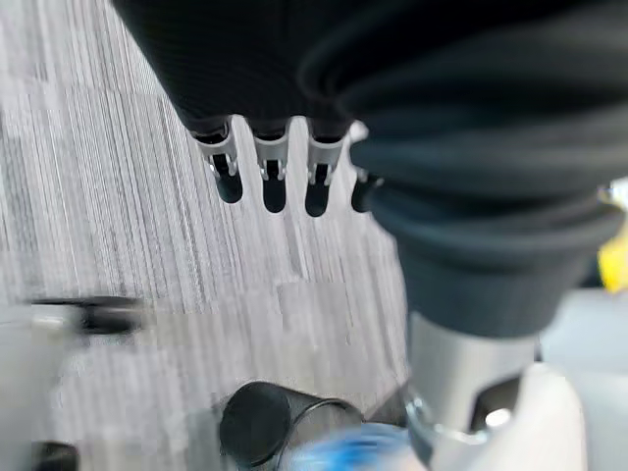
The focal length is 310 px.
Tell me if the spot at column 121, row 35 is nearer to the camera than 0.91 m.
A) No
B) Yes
B) Yes

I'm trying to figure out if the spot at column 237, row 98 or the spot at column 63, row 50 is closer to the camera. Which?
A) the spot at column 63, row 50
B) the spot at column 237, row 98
B) the spot at column 237, row 98

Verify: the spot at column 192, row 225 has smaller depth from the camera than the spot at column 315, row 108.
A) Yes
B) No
B) No

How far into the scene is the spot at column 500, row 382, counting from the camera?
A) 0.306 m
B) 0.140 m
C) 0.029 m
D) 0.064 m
D) 0.064 m

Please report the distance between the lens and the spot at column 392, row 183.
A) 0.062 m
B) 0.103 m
A) 0.062 m

